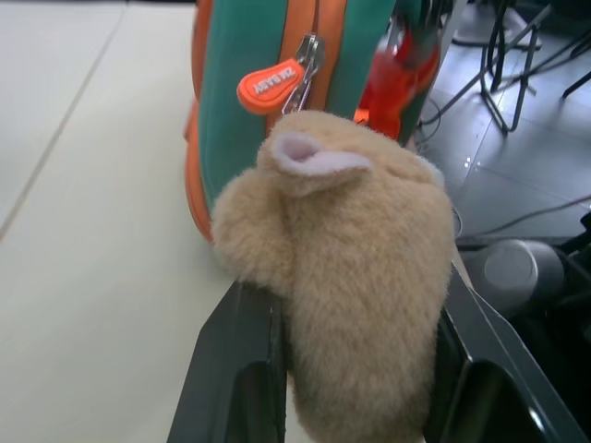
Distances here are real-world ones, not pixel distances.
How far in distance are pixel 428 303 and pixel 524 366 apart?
0.02 m

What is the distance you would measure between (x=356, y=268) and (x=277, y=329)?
18 millimetres

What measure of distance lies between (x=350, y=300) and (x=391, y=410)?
0.02 m

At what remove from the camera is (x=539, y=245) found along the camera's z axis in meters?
0.46

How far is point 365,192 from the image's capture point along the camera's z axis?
0.07m

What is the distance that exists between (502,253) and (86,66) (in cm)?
56.8

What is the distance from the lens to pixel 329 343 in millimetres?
63

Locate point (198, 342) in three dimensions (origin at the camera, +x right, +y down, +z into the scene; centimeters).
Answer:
(-1.6, 2.0, 6.0)

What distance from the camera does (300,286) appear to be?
0.220 feet

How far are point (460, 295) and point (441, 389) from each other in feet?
0.06

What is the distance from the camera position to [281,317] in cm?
6.7

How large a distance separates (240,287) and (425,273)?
0.112 feet

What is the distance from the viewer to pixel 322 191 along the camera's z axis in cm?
6.7

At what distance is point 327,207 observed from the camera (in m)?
0.07

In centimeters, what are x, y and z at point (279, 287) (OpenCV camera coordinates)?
(-0.3, 1.2, 6.8)

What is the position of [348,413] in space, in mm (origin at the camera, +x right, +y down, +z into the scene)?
(9, 34, 63)

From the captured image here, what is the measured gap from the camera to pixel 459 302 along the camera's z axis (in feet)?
0.22

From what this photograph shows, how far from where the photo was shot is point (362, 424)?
0.06 meters
